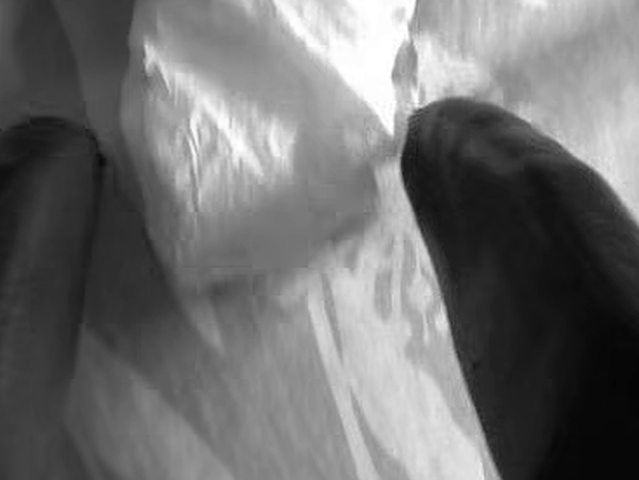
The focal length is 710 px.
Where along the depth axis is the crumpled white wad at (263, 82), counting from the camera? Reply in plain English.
The z-distance from the camera to the crumpled white wad at (263, 82) is 3.7 inches.
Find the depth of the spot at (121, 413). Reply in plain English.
From the viewpoint of this photo, the spot at (121, 413) is 4.1 inches away.
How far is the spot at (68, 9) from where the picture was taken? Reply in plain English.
The spot at (68, 9) is at a depth of 3.7 inches.
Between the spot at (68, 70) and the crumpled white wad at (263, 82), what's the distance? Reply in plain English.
The straight-line distance between the spot at (68, 70) and the crumpled white wad at (263, 82) is 1.1 inches.
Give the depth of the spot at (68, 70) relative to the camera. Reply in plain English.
Looking through the camera, the spot at (68, 70) is about 3.8 inches away.
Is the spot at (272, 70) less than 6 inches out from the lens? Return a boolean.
True
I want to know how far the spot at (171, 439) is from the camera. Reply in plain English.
Along the camera's viewing axis, the spot at (171, 439) is 4.1 inches out.
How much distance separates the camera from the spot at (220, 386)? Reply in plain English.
The spot at (220, 386) appears at a camera distance of 4.1 inches.
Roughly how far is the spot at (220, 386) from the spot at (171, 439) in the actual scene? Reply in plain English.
As the crow flies, the spot at (220, 386) to the spot at (171, 439) is 0.4 inches.
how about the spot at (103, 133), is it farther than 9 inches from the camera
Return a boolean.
False
